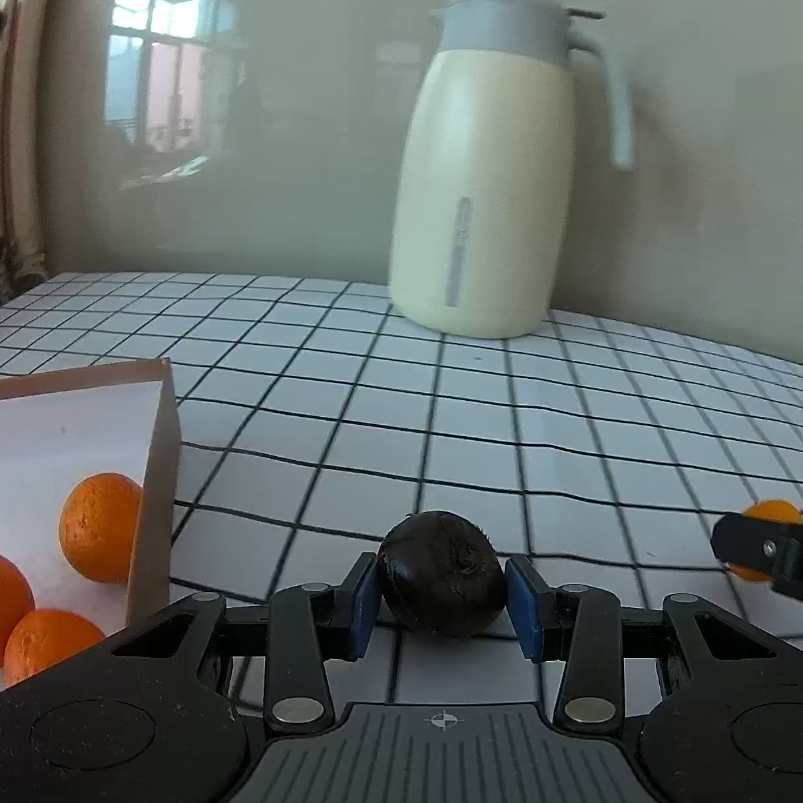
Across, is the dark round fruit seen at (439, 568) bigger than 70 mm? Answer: No.
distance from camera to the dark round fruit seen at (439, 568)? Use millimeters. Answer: 135 mm.
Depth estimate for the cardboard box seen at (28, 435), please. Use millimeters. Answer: 182 mm.
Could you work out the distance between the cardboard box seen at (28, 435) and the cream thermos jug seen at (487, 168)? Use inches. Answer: 12.6 in.
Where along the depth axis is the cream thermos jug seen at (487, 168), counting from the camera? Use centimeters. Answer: 30.0 cm.
